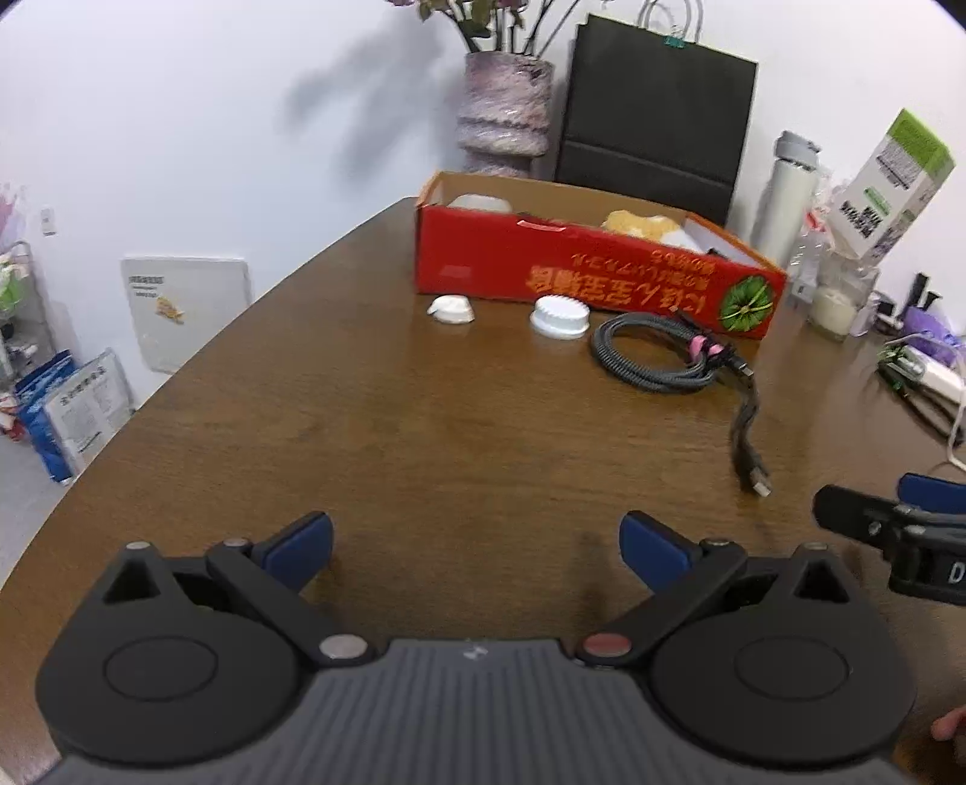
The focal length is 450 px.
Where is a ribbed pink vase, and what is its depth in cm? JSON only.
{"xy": [505, 113], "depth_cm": 49.4}
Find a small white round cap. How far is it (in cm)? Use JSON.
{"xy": [561, 317], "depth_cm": 30.2}
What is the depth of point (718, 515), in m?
0.19
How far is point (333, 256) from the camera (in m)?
0.40
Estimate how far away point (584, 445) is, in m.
0.22
